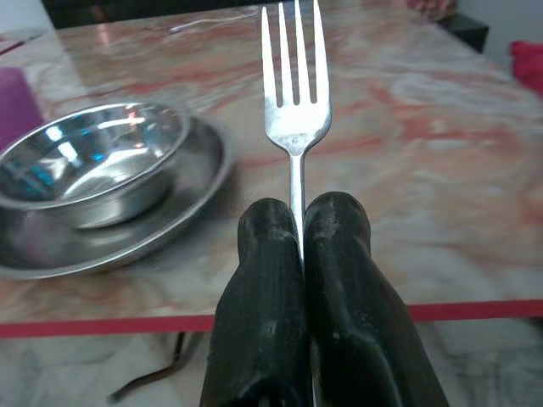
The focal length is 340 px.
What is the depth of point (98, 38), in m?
0.774
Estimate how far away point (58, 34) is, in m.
0.870
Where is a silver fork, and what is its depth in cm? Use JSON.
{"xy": [294, 126], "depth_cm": 11.8}
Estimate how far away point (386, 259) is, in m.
0.210
